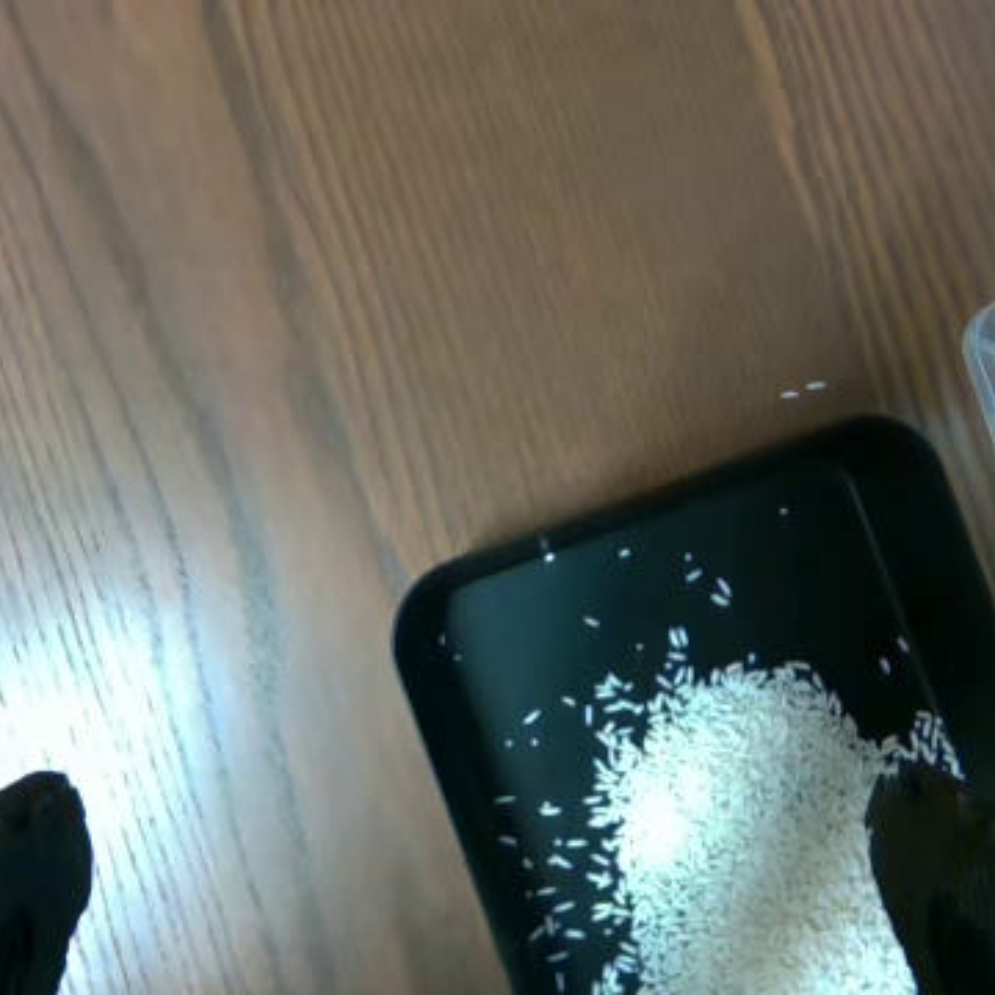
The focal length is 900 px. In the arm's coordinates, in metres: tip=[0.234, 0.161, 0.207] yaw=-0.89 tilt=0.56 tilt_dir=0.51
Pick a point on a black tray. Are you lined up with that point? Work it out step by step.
Black tray: at (827, 526)
Where the gripper would land: (402, 655)
Offset right in the image ≈ 0.152 m
Offset up in the image ≈ 0.047 m
Image right, in the arm's axes = (cos(yaw), sin(yaw)) = (cos(-0.89), sin(-0.89)) = (0.629, -0.777)
Image up, in the arm's axes = (-sin(yaw), cos(yaw)) = (0.777, 0.629)
Move = offset right × image right + offset up × image up = 0.152 × (0.629, -0.777) + 0.047 × (0.777, 0.629) = (0.132, -0.089) m
Goal = tip + move = (0.234, 0.161) + (0.132, -0.089) = (0.366, 0.072) m
Length of the move = √(0.132² + (-0.089)²) = 0.159 m
Lined up (within 0.02 m)? 0.159 ≥ 0.02, so no
